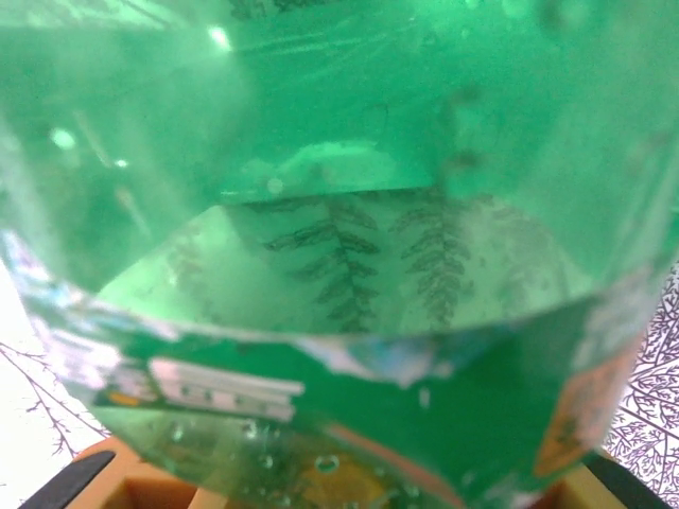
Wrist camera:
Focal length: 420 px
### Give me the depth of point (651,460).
0.125 meters

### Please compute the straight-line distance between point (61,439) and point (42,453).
0.006 meters

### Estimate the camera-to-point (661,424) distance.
0.119 meters

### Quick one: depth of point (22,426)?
0.089 meters

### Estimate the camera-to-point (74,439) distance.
0.093 meters

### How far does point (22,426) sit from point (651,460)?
0.168 meters

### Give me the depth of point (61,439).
0.092 meters

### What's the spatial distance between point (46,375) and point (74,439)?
0.019 meters

